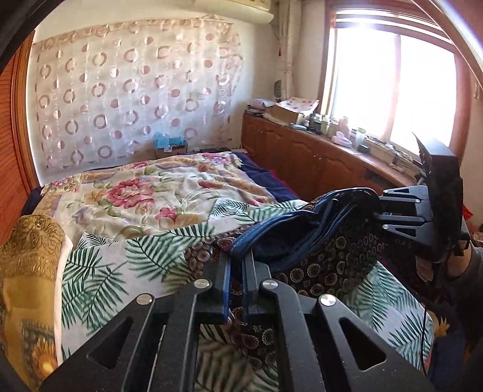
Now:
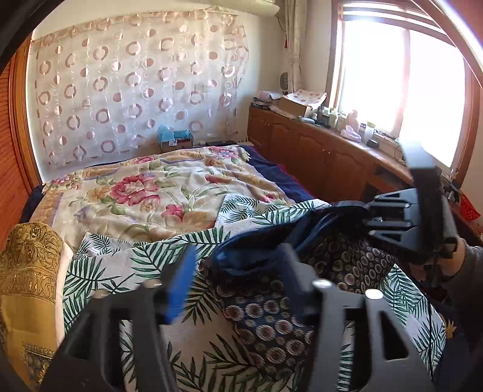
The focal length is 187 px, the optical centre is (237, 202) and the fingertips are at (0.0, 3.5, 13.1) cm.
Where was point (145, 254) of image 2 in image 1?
[138, 245]
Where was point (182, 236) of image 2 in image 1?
[171, 230]
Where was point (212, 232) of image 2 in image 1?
[198, 227]
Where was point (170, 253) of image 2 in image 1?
[160, 244]
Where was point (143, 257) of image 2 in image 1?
[136, 247]
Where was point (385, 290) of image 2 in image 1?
[363, 282]
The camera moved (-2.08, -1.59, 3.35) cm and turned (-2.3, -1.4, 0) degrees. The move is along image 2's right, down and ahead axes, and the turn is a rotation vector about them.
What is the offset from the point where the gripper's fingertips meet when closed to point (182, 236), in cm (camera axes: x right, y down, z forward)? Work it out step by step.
Match in image 1: (171, 230)
Lens distortion: small
Without the rotation = (171, 230) rotated by (2.3, 1.4, 0) degrees = (176, 222)
Shift in y = 222 - 236 = -14 px
Pixels from centre = 222 - 202 = 20 px
Depth = (focal length × move down - pixels from centre × move ahead) / shift = (187 × (-1.59) - 20 × 3.35) / (-14) = (-297.33 - 67) / (-14) = -364.33 / (-14) = 26.0 cm
Right of the camera ≈ -8.0 cm
Down from the camera ≈ 4.8 cm
From the fingertips = (right, down, depth) - fingertips = (-8.0, 4.8, 26.0) - (0.0, 3.5, 13.1) = (-8.0, 1.3, 12.9) cm
Is that point where the fingertips would close? no
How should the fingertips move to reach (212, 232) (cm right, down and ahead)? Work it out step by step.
Match in image 1: (198, 227)
Lens distortion: small
Without the rotation = (198, 227) rotated by (2.3, 1.4, 0) degrees = (203, 219)
Shift in y = 219 - 232 = -13 px
Pixels from centre = 219 - 202 = 17 px
Depth = (focal length × move down - pixels from centre × move ahead) / shift = (187 × (-1.59) - 17 × 3.35) / (-13) = (-297.33 - 56.95) / (-13) = -354.28 / (-13) = 27.3 cm
Right of the camera = (x - centre x) × depth / focal length = (212 - 237) × 27.3 / 187 = -3.6 cm
Down from the camera = (y - centre y) × depth / focal length = (232 - 202) × 27.3 / 187 = 4.4 cm
From the fingertips = (right, down, depth) - fingertips = (-3.6, 4.4, 27.3) - (0.0, 3.5, 13.1) = (-3.6, 0.9, 14.2) cm
Is that point where the fingertips would close? no
